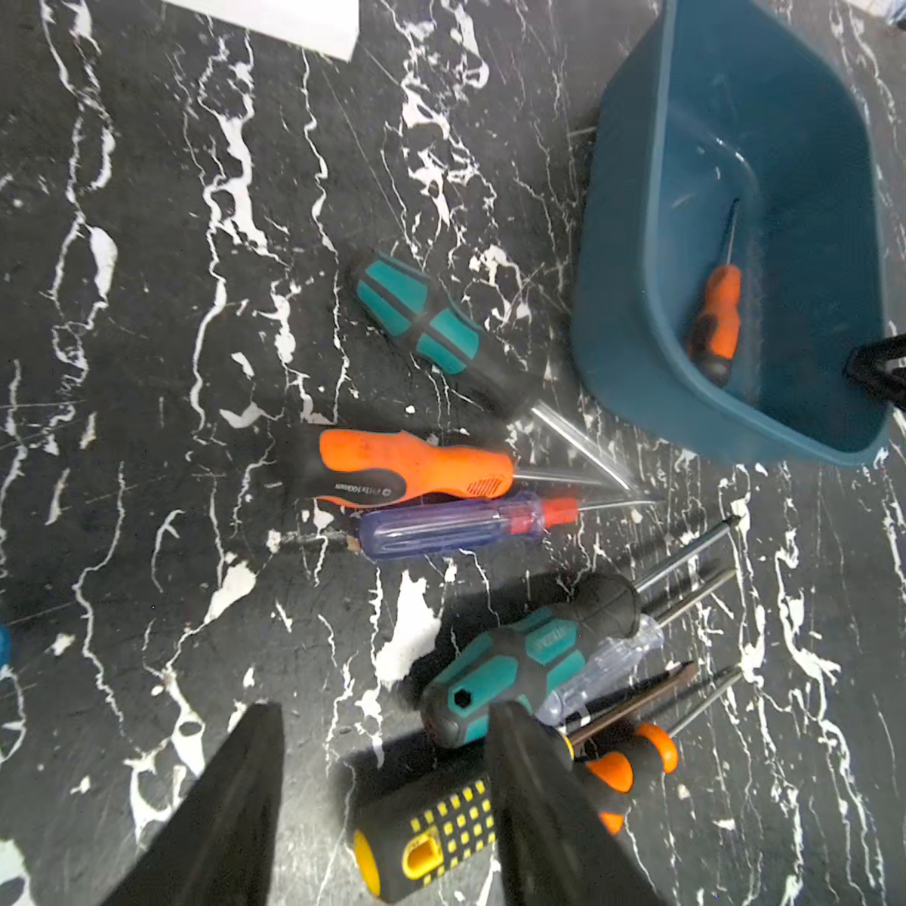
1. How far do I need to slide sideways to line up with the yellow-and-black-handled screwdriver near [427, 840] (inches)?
right 0.5 in
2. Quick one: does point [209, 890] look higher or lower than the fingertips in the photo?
lower
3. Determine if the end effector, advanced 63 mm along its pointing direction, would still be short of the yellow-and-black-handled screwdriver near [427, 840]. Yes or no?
no
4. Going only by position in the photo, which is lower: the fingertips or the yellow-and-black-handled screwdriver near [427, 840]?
the yellow-and-black-handled screwdriver near [427, 840]
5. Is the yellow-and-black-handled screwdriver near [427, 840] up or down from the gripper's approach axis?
down
